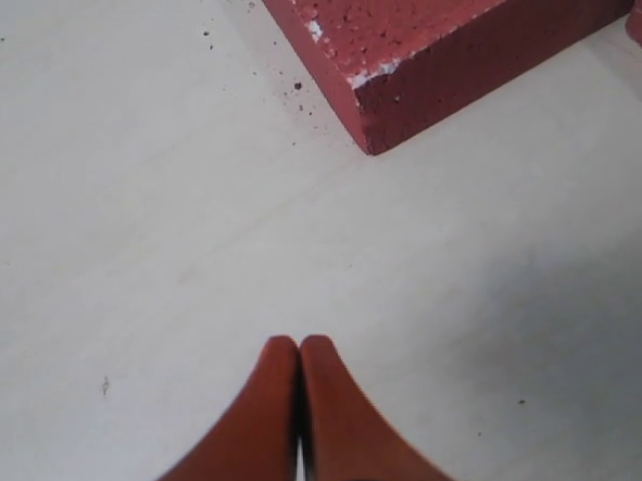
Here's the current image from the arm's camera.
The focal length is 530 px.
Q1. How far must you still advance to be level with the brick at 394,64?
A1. Still 7.8 cm.

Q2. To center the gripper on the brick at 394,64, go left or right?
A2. It's right for the brick at 394,64.

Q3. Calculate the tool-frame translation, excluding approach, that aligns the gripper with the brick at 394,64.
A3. Shift 3.1 cm right and 6.3 cm up.

